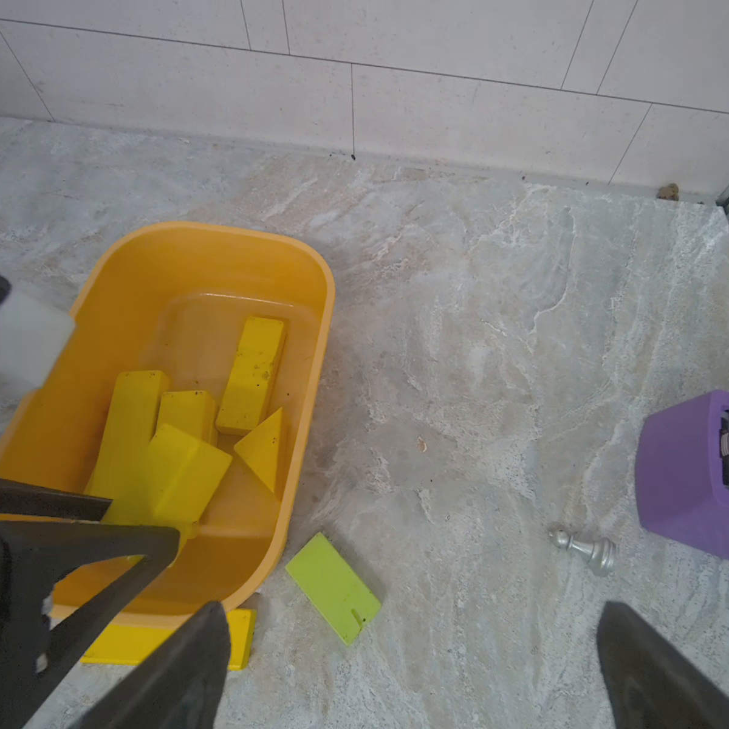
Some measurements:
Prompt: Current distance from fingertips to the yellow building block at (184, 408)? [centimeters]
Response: 24.5 centimeters.

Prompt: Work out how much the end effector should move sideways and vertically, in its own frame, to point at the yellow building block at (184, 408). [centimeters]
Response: 15.9 centimeters to the left and 5.1 centimeters down.

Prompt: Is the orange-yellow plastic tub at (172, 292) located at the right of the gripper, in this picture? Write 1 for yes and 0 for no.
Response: 0

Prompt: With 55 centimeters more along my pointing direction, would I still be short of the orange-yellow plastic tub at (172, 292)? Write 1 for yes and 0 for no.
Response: 0

